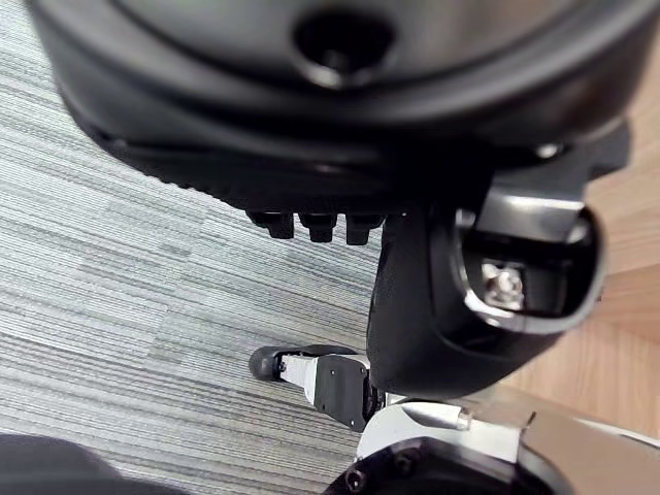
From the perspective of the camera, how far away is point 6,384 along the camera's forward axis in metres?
0.420

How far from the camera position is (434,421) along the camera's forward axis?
82mm

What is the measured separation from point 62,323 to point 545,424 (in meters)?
0.600

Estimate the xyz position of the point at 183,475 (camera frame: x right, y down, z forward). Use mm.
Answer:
(-242, 319, 459)

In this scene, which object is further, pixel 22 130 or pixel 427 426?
pixel 22 130

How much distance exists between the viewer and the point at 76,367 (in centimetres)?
44.8

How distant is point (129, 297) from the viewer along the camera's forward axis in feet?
1.573

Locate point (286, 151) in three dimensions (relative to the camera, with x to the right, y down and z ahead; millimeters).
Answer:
(-9, -18, 49)

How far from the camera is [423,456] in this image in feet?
0.245

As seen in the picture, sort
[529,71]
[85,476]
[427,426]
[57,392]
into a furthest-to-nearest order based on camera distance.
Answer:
[57,392], [427,426], [85,476], [529,71]

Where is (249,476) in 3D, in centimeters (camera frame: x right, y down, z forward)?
(-14.9, 33.5, 48.1)

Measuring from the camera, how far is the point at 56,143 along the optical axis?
0.485 m

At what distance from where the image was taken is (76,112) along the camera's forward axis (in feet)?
0.161

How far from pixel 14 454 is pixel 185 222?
508mm

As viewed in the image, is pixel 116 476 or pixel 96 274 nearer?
pixel 116 476

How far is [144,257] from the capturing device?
1.620ft

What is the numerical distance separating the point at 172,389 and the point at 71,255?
0.847 feet

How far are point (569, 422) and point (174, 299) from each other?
1.728 ft

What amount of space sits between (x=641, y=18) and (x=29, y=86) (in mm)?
762

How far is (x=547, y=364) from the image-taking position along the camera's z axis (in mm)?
566

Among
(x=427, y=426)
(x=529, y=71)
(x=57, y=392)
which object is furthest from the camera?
(x=57, y=392)

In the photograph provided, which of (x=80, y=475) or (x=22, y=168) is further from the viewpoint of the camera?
(x=22, y=168)

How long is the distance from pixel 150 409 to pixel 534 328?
0.567 meters
